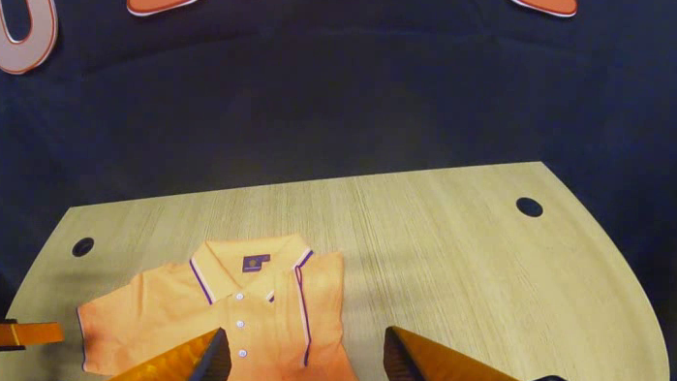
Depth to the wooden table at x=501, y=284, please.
Depth: 36.8 centimeters.
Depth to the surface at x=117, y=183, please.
Depth: 53.6 centimeters.
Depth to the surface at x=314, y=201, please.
Depth: 54.6 centimeters.
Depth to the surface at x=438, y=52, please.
Depth: 40.6 centimeters.
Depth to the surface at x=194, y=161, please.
Depth: 52.4 centimeters.
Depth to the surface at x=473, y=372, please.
Depth: 9.2 centimeters.
